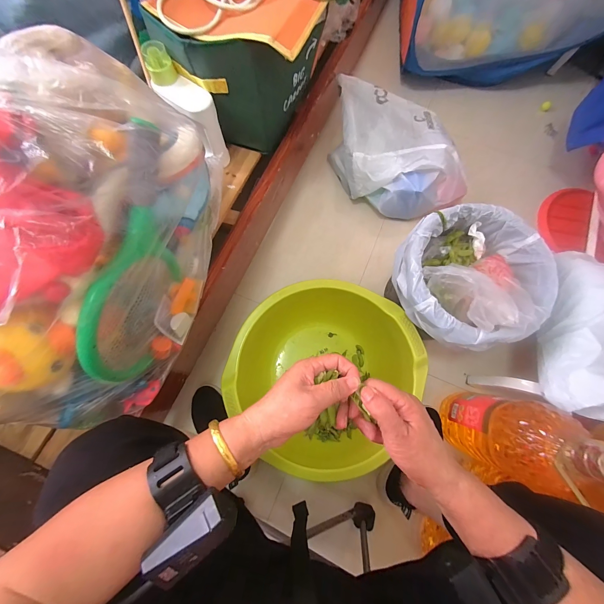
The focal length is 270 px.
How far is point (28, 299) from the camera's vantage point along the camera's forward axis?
27.2cm

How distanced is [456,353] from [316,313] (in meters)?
0.529

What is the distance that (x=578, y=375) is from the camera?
0.521m

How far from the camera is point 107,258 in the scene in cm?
36.1

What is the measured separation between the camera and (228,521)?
0.710 feet

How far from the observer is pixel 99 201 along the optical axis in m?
0.337

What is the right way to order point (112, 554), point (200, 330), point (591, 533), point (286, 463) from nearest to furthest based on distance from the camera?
point (112, 554)
point (591, 533)
point (286, 463)
point (200, 330)

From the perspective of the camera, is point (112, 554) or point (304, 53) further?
point (304, 53)

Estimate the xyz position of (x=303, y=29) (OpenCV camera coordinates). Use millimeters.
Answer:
(2, -479, 480)

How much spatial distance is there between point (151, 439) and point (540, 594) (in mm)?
376

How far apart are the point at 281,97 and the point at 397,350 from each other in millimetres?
616

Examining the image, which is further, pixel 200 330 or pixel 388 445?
pixel 200 330

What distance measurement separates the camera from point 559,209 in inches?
36.86

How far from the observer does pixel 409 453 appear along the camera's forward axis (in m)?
0.254

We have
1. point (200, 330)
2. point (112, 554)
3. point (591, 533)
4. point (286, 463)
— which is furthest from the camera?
point (200, 330)

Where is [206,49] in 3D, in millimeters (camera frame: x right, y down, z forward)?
(-164, -432, 467)

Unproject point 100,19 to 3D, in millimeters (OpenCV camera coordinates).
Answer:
(-404, -566, 550)

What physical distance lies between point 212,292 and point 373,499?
63.8cm

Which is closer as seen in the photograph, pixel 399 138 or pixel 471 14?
pixel 399 138

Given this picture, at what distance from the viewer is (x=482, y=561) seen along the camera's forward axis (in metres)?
0.243

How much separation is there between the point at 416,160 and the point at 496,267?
1.219 ft

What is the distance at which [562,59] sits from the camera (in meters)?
0.991

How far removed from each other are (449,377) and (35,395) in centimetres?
103.9
